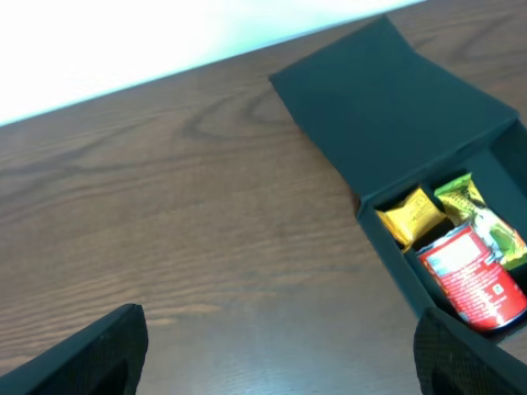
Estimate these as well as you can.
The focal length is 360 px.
Edge to edge, how wide is the red can seen at [481, 290]? Give it in metres. Round it.

0.07 meters

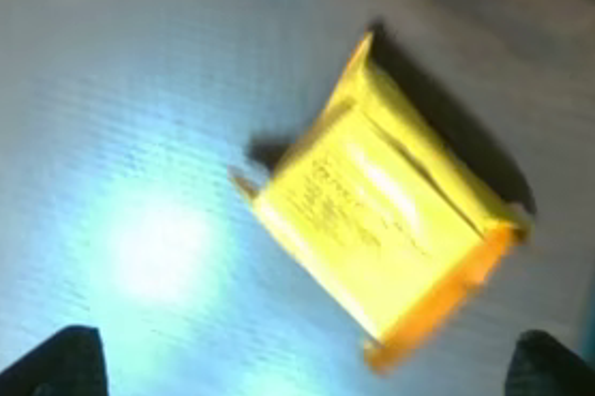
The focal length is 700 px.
Edge to edge, how wide is the yellow-orange snack packet seen at [392, 204]? Give it in metres. Round it.

0.06 meters

